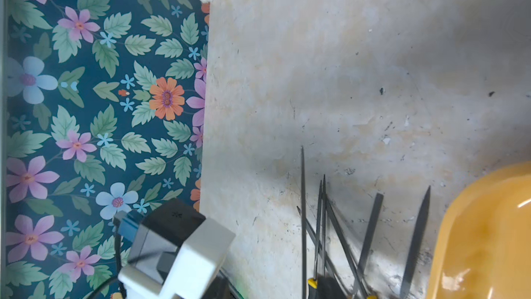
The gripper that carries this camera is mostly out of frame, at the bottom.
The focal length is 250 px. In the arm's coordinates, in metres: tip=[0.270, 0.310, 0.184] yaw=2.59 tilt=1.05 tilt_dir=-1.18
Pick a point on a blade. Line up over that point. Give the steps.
Blade: pixel (422, 215)
Where the gripper would land: (451, 230)
Gap right in the picture ≈ -0.020 m
Gap up in the picture ≈ 0.009 m
Picture right, in the arm's axes = (cos(yaw), sin(yaw)) = (cos(2.59), sin(2.59)) = (-0.852, 0.524)
Picture up, in the arm's axes = (-sin(yaw), cos(yaw)) = (-0.524, -0.852)
Move = gap right × picture right + gap up × picture up = -0.020 × (-0.852, 0.524) + 0.009 × (-0.524, -0.852) = (0.012, -0.018) m
Goal = tip + move = (0.270, 0.310) + (0.012, -0.018) = (0.282, 0.292) m
Length of the move = √(0.012² + (-0.018)²) = 0.022 m
Lined up already (within 0.02 m)? 0.022 ≥ 0.02, so no
